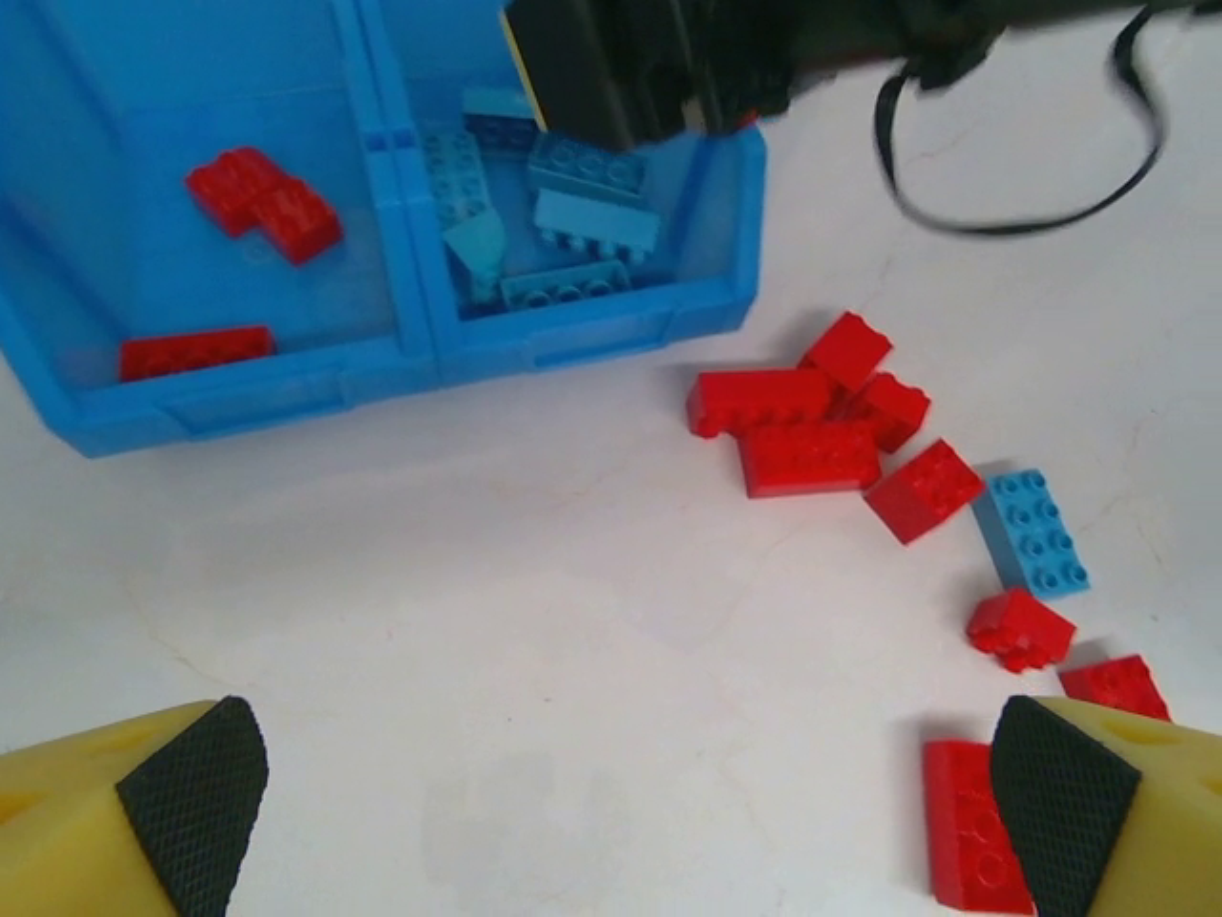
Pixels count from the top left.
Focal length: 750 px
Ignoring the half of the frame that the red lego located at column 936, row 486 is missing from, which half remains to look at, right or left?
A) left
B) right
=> B
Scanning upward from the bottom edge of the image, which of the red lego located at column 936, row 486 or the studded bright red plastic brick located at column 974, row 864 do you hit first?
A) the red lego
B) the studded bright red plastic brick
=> B
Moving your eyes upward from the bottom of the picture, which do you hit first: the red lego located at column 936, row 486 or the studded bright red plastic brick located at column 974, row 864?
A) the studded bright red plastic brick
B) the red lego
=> A
